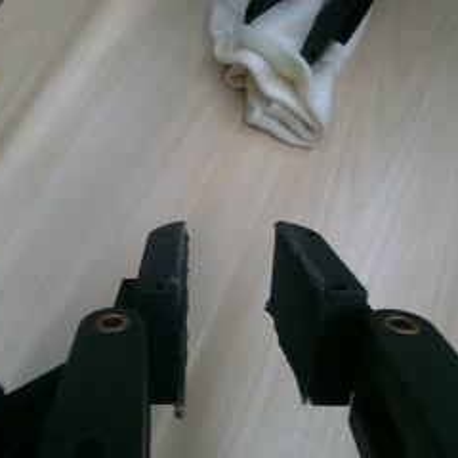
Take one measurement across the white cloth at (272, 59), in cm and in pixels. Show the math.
Physical size ≈ 5.6 cm
Opposite edges: (215, 39), (333, 81)
Apparent size = √((333 - 215)² + (81 - 39)²) = 125 px
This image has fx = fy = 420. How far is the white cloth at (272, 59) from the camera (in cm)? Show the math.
Depth = focal length · physical size / apparent size = 420 · 5.6 / 125 = 18.8 cm
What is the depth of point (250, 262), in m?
0.164
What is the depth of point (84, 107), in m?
0.180
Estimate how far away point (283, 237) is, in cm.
10.0
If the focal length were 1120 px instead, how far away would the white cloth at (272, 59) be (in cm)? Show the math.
Depth = focal length · physical size / apparent size = 1120 · 5.6 / 125 = 50.2 cm
